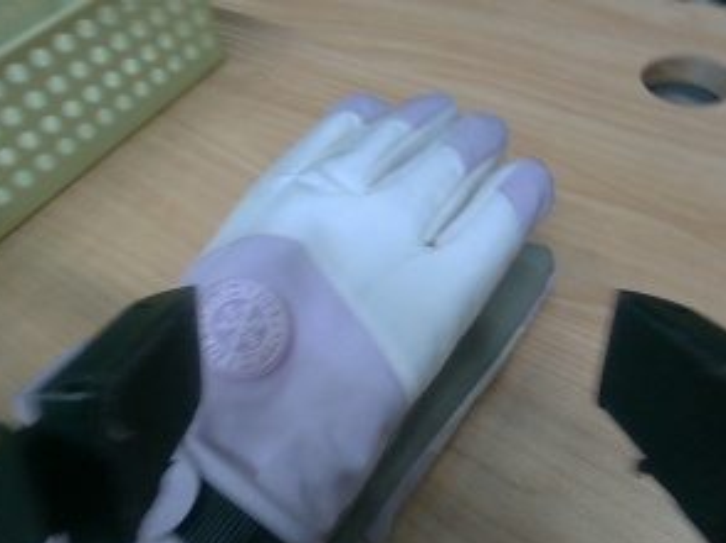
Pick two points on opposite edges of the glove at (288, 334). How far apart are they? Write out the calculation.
Physical size ≈ 7.8 cm
Endpoints: (192, 270), (403, 411)
Size in the image = sqrt((403 - 192)^2 + (411 - 270)^2) = 254 px
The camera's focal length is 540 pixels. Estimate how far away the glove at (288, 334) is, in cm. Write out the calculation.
Depth = focal length * physical size / size in the image = 540 * 7.8 / 254 = 16.6 cm
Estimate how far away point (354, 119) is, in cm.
21.6
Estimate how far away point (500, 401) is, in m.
0.208
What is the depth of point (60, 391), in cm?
6.3
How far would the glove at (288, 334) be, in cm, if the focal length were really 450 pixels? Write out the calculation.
Depth = focal length * physical size / size in the image = 450 * 7.8 / 254 = 13.8 cm
